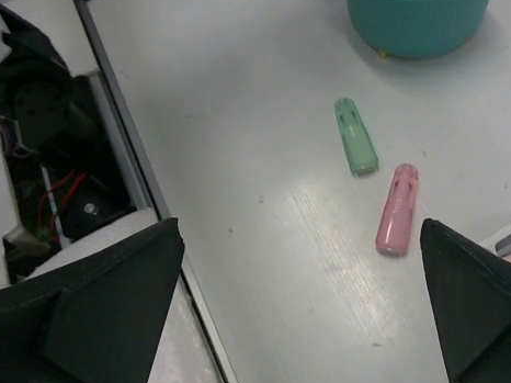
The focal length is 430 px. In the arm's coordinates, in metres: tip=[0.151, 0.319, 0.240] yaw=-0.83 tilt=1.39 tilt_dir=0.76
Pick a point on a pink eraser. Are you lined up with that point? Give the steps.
Pink eraser: pixel (397, 209)
Spot straight below the gripper: (348, 336)
Offset right in the picture ≈ 0.047 m
Offset up in the picture ≈ 0.103 m
Picture right, in the arm's axes = (cos(yaw), sin(yaw)) = (cos(-0.83), sin(-0.83)) = (0.675, -0.738)
Picture up, in the arm's axes = (-sin(yaw), cos(yaw)) = (0.738, 0.675)
Move = offset right × picture right + offset up × picture up = 0.047 × (0.675, -0.738) + 0.103 × (0.738, 0.675) = (0.108, 0.035) m
Goal = tip + move = (0.151, 0.319) + (0.108, 0.035) = (0.259, 0.354) m
Distance to move = √(0.108² + 0.035²) = 0.114 m
Lined up (within 0.02 m)? 0.114 ≥ 0.02, so no
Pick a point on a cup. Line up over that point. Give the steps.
Cup: pixel (422, 19)
Spot straight below the gripper: (348, 336)
Offset right in the picture ≈ 0.082 m
Offset up in the picture ≈ 0.258 m
Picture right, in the arm's axes = (cos(yaw), sin(yaw)) = (cos(-0.83), sin(-0.83)) = (0.675, -0.738)
Picture up, in the arm's axes = (-sin(yaw), cos(yaw)) = (0.738, 0.675)
Move = offset right × picture right + offset up × picture up = 0.082 × (0.675, -0.738) + 0.258 × (0.738, 0.675) = (0.246, 0.114) m
Goal = tip + move = (0.151, 0.319) + (0.246, 0.114) = (0.397, 0.433) m
Distance to move = √(0.246² + 0.114²) = 0.271 m
Lined up before moving (within 0.02 m)? 0.271 ≥ 0.02, so no
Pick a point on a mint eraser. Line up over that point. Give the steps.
Mint eraser: pixel (355, 134)
Spot straight below the gripper: (348, 336)
Offset right in the picture ≈ 0.014 m
Offset up in the picture ≈ 0.181 m
Picture right, in the arm's axes = (cos(yaw), sin(yaw)) = (cos(-0.83), sin(-0.83)) = (0.675, -0.738)
Picture up, in the arm's axes = (-sin(yaw), cos(yaw)) = (0.738, 0.675)
Move = offset right × picture right + offset up × picture up = 0.014 × (0.675, -0.738) + 0.181 × (0.738, 0.675) = (0.143, 0.112) m
Goal = tip + move = (0.151, 0.319) + (0.143, 0.112) = (0.294, 0.431) m
Distance to move = √(0.143² + 0.112²) = 0.182 m
Lined up before moving (within 0.02 m)? 0.182 ≥ 0.02, so no
